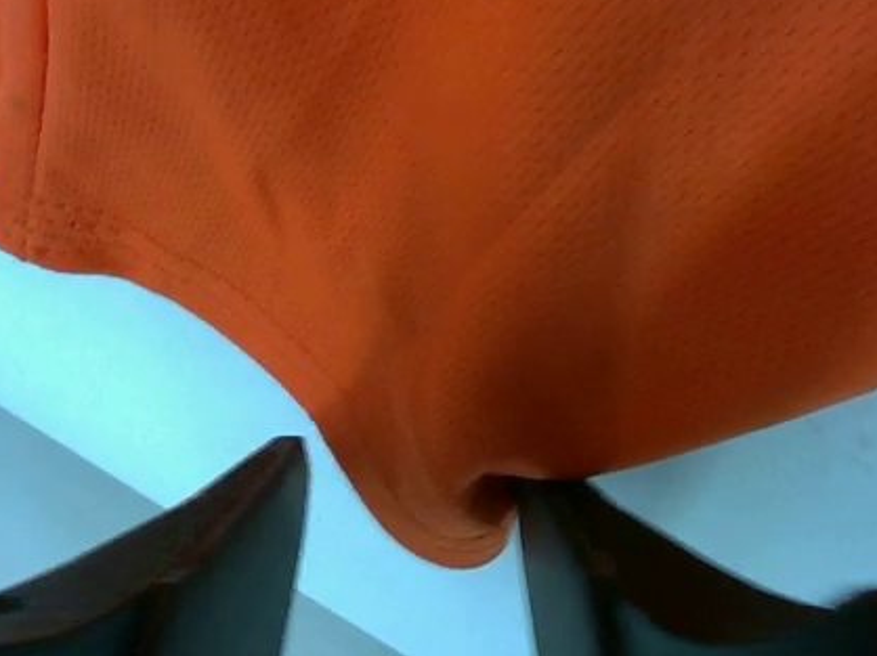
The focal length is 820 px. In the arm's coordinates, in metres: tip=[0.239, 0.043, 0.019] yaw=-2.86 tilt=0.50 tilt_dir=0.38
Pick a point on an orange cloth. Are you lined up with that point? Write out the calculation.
Orange cloth: at (571, 164)
Spot straight below the gripper: (407, 456)
Gap right in the image ~ 0.020 m
Gap up in the image ~ 0.068 m
Image right, in the arm's axes = (cos(yaw), sin(yaw)) = (cos(-2.86), sin(-2.86)) = (-0.961, -0.278)
Image up, in the arm's axes = (-sin(yaw), cos(yaw)) = (0.278, -0.961)
Move = gap right * image right + gap up * image up = 0.020 * (-0.961, -0.278) + 0.068 * (0.278, -0.961) = (0.000, -0.071) m
New position = tip + move = (0.239, 0.043) + (0.000, -0.071) = (0.239, -0.028) m
Length of the move = sqrt(0.000**2 + (-0.071)**2) = 0.071 m
Lined up (within 0.02 m)? 0.071 >= 0.02, so no
